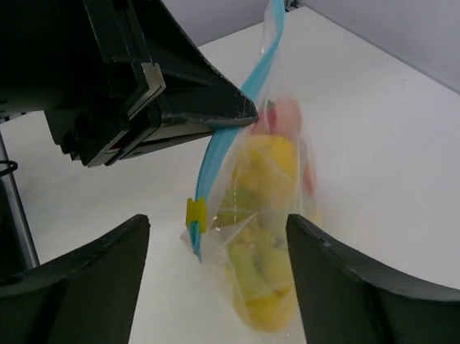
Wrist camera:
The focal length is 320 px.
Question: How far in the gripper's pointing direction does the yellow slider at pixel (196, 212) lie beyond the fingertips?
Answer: 1.7cm

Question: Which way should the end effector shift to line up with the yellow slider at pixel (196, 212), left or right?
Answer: left

